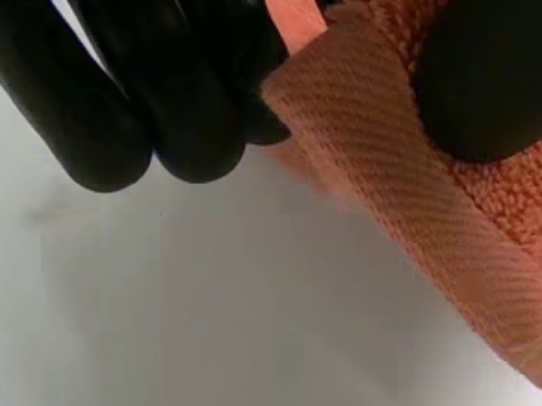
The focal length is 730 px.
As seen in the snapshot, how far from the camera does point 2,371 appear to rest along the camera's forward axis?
22.3 centimetres

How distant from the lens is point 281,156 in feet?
0.766

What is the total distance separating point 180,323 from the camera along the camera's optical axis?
0.216 metres

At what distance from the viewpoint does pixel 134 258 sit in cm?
23.1

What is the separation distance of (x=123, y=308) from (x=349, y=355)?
7.0 centimetres

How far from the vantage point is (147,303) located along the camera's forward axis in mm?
221

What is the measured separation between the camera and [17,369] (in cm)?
22.2

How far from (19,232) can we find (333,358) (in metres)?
0.115

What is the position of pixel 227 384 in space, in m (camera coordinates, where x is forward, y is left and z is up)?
(0.208, 0.012, -0.052)

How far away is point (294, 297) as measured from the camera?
21.5 cm

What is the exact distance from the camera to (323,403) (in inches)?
7.97

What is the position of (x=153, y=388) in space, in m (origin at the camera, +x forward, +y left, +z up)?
(0.211, 0.034, -0.053)

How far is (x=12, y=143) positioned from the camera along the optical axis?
0.865 feet

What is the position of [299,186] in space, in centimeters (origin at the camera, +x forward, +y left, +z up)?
(22.9, -0.9, 0.5)
